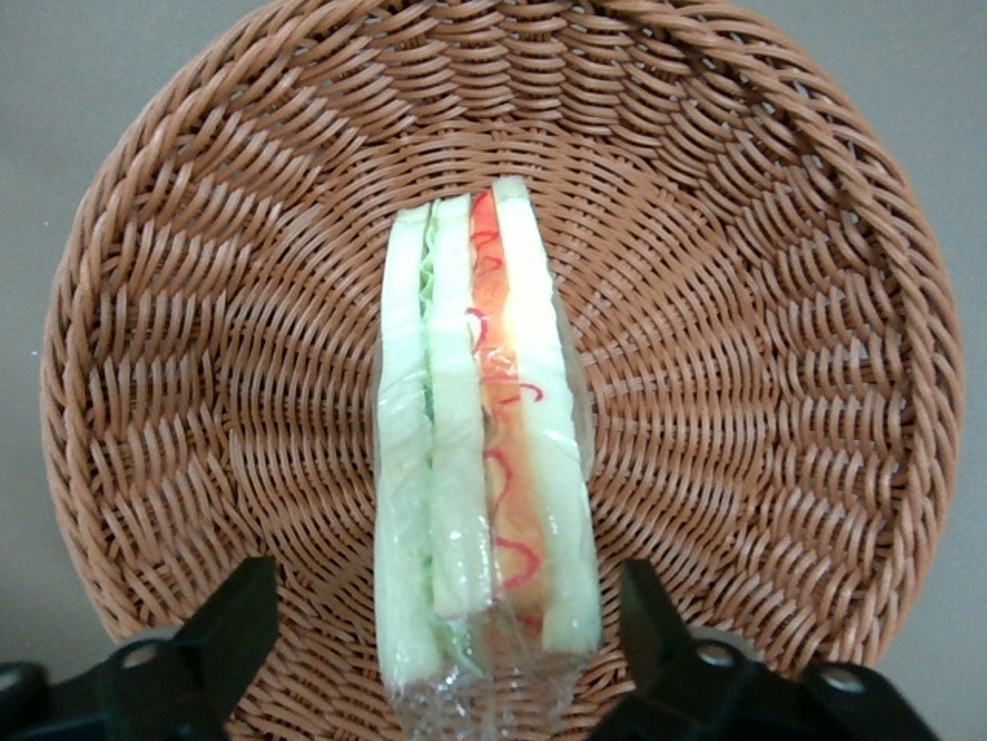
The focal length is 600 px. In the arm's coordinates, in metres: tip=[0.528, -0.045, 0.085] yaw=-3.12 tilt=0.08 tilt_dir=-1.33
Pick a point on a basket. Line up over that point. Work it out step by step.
Basket: at (745, 253)
Where the gripper would land: (453, 570)
Error right in the picture: about 0.104 m
Error up in the picture: about 0.093 m
Picture right, in the arm's axes = (cos(yaw), sin(yaw)) = (cos(-3.12), sin(-3.12)) = (-1.000, -0.022)
Picture up, in the arm's axes = (-sin(yaw), cos(yaw)) = (0.022, -1.000)
Move = error right * picture right + error up * picture up = 0.104 * (-1.000, -0.022) + 0.093 * (0.022, -1.000) = (-0.102, -0.095) m
Target = tip + move = (0.528, -0.045) + (-0.102, -0.095) = (0.426, -0.140) m
Length of the move = sqrt((-0.102)^2 + (-0.095)^2) = 0.139 m
Lined up to begin with (within 0.02 m)? 0.139 >= 0.02, so no
